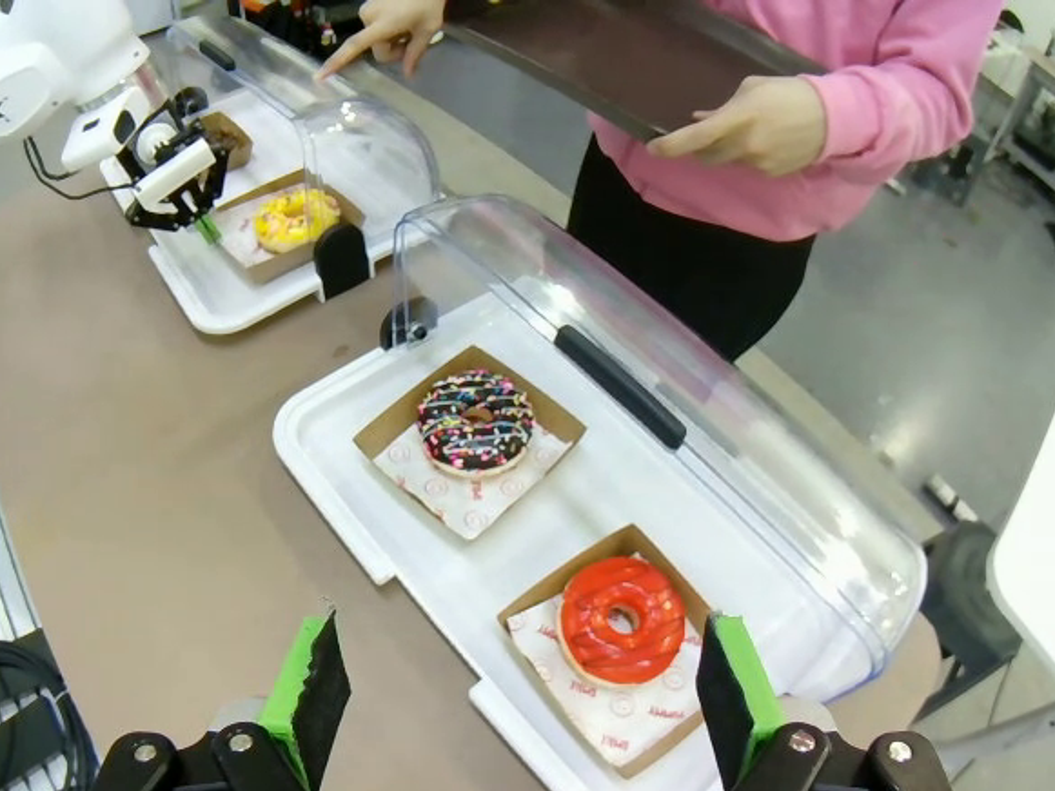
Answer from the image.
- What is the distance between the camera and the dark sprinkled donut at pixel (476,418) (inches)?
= 20.5
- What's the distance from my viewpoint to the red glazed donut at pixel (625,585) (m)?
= 0.451
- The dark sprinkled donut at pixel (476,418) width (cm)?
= 8.8
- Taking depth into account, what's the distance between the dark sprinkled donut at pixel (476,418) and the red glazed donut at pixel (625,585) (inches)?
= 6.9
